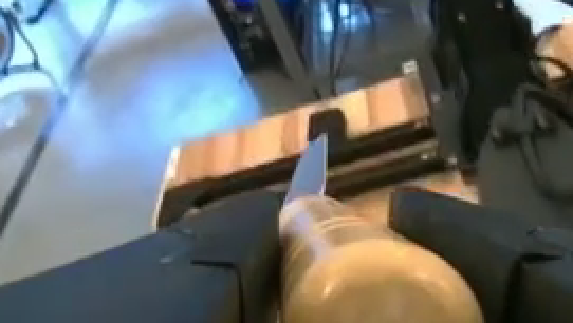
From the lens, the trowel at column 368, row 321 is about 6cm away.
Seen from the camera, the spot at column 102, row 45 lies at a depth of 359cm.
The range from the camera to the spot at column 275, row 79 is 266cm.
